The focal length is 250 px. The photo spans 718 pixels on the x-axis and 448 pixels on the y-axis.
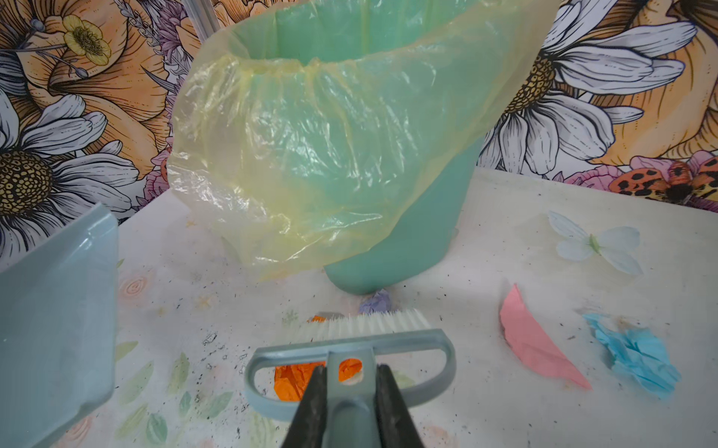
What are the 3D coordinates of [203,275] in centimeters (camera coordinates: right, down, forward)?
(-23.5, 5.8, 39.9)

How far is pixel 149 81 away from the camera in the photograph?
1.705 ft

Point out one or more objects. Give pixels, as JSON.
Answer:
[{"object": "grey-blue white-bristled brush", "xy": [350, 341]}]

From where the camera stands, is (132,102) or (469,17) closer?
(469,17)

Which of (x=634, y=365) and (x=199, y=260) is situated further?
(x=199, y=260)

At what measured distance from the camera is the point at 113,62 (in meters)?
0.468

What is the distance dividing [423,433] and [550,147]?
436 millimetres

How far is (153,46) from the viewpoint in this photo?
1.671ft

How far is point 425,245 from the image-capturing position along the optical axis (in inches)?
11.60

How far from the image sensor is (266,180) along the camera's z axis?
0.140 meters

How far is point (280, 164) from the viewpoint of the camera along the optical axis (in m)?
0.127

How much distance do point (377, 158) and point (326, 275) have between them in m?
0.263

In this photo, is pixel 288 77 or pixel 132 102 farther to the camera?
pixel 132 102

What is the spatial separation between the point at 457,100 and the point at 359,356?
0.124 metres

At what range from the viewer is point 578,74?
33.4 centimetres

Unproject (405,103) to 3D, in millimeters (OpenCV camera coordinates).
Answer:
(26, -61, 122)

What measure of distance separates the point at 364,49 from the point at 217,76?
0.713ft

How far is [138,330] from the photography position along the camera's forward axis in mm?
355
